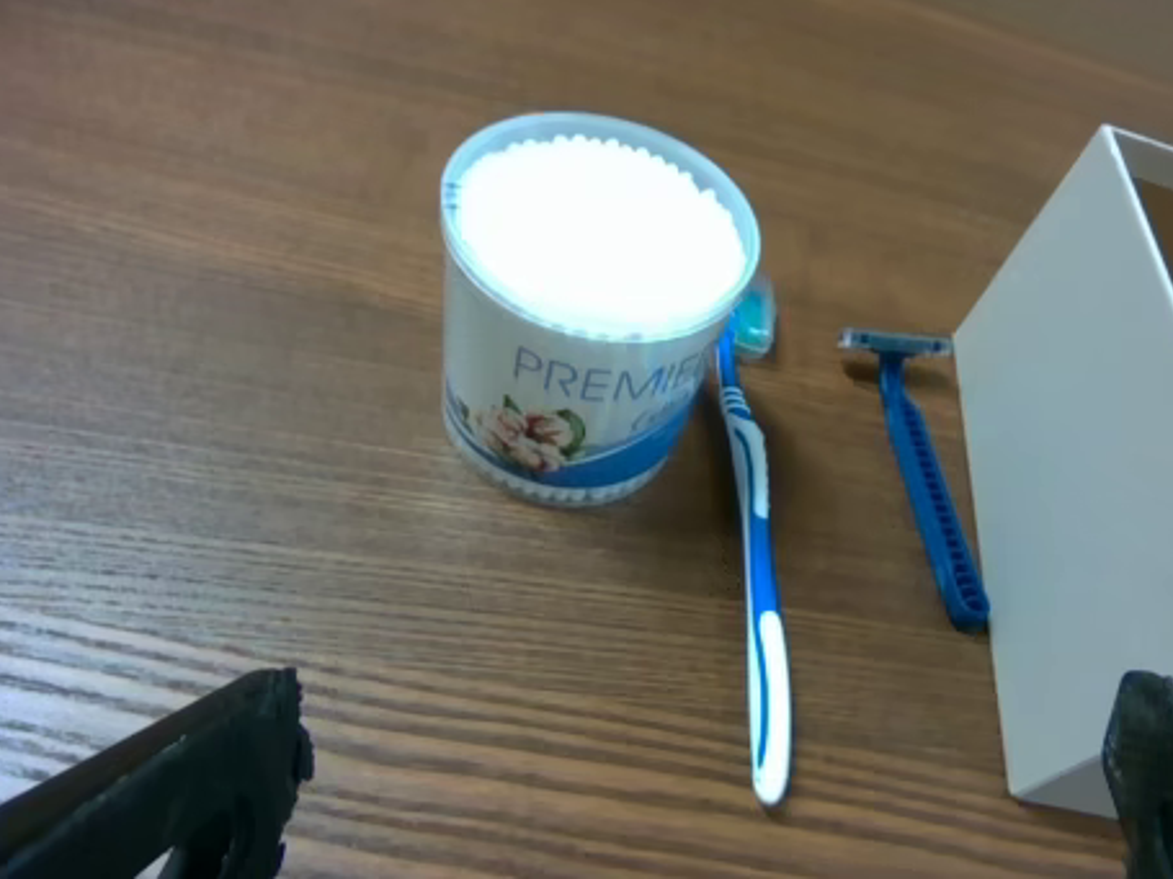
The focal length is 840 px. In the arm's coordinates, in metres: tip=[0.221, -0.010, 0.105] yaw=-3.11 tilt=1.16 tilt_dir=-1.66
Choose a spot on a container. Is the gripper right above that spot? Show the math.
Container: at (586, 390)
Where the gripper would land: below the picture
Offset right in the picture ~ -0.013 m
Offset up in the picture ~ 0.101 m
Picture right, in the arm's axes = (cos(yaw), sin(yaw)) = (cos(-3.11), sin(-3.11)) = (-1.000, -0.032)
Picture up, in the arm's axes = (-sin(yaw), cos(yaw)) = (0.032, -1.000)
Move = offset right * picture right + offset up * picture up = -0.013 * (-1.000, -0.032) + 0.101 * (0.032, -1.000) = (0.016, -0.101) m
Goal = tip + move = (0.221, -0.010) + (0.016, -0.101) = (0.237, -0.111) m
Distance to move = sqrt(0.016**2 + (-0.101)**2) = 0.102 m
Lined up (within 0.02 m)? 0.102 >= 0.02, so no
